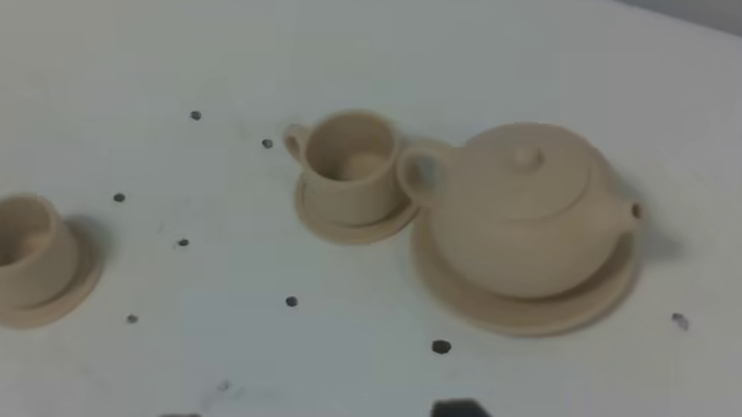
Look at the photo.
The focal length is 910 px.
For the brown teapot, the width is 0.084 metres.
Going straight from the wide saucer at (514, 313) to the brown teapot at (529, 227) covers 0.054 metres.
